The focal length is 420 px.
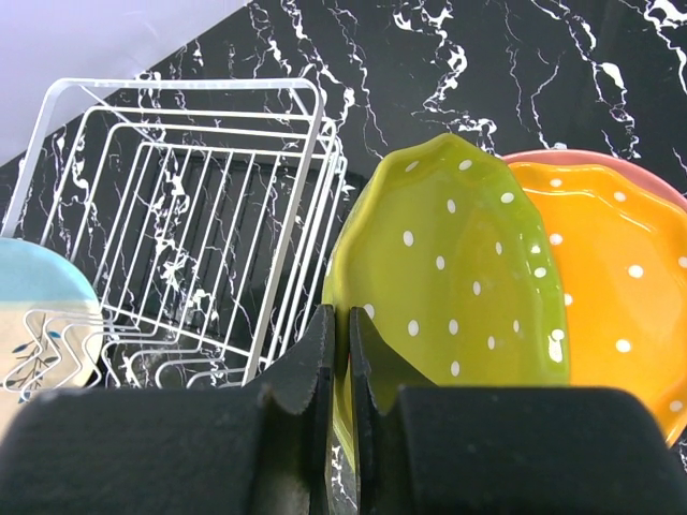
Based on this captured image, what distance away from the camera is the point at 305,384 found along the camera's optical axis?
8.0 cm

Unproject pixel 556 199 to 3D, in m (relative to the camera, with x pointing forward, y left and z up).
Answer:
(0.271, -0.136, 0.041)

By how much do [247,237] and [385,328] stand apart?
29.7 centimetres

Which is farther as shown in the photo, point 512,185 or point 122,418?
point 512,185

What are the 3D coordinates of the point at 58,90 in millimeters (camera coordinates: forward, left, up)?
(406, 283, 168)

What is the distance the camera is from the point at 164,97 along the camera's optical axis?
51.2cm

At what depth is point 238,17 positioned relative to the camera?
19.32 inches

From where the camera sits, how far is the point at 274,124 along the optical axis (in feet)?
1.454

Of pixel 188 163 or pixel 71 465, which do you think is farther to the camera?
pixel 188 163

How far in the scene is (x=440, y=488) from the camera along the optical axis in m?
0.033

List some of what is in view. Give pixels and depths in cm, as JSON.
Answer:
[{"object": "orange plate", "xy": [612, 290], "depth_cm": 25.2}, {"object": "yellow-green dotted plate", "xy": [471, 269], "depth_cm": 19.1}]

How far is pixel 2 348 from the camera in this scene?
0.397 meters

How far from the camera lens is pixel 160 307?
456 millimetres

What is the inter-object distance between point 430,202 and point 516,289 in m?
0.066

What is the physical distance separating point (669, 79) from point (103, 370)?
0.601 metres

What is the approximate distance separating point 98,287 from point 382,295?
0.458 meters

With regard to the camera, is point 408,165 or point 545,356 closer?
point 408,165

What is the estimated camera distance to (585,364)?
0.244m
